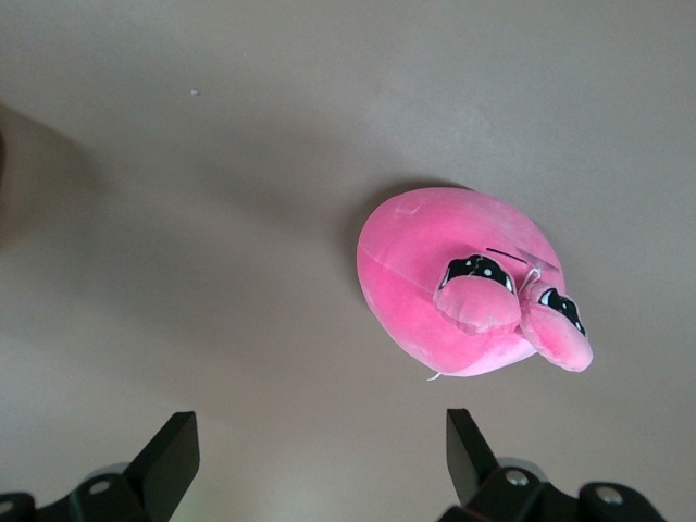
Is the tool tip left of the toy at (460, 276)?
Yes.

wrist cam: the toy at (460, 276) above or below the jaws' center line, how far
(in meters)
0.04 m up.

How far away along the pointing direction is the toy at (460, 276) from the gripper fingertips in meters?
Around 0.10 m.

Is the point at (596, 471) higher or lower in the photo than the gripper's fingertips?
Lower.

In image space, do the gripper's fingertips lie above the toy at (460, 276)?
No.

